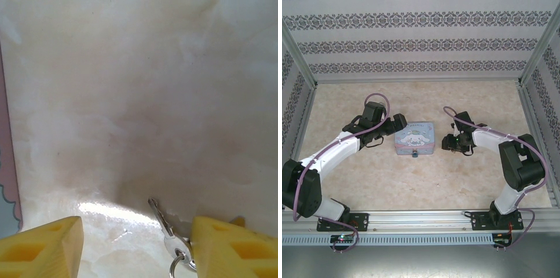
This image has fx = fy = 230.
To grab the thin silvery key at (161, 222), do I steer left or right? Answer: Right, as far as I can tell.
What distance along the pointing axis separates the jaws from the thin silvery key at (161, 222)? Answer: About 0.5 cm along the axis.
